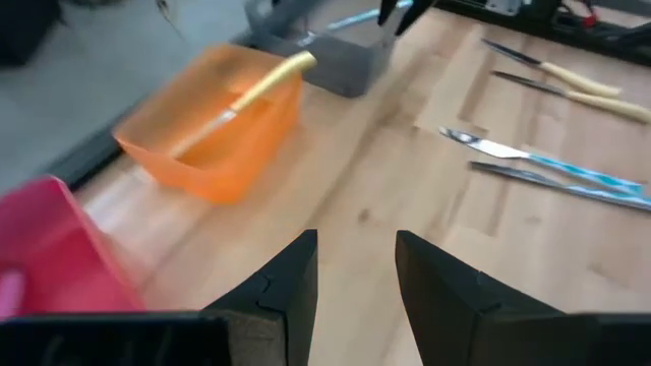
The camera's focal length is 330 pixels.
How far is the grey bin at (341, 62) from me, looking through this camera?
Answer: ~423 mm
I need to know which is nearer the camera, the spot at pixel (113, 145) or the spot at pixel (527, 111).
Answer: the spot at pixel (113, 145)
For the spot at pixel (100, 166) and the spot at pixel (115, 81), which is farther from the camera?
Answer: the spot at pixel (115, 81)
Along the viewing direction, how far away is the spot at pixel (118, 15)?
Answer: ~2336 mm
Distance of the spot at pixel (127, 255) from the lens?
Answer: ~315 mm
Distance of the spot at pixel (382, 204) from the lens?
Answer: ~355 mm
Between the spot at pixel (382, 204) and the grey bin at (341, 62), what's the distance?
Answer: ~196 mm
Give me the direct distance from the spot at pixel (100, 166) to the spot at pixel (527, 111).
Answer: ~545 mm
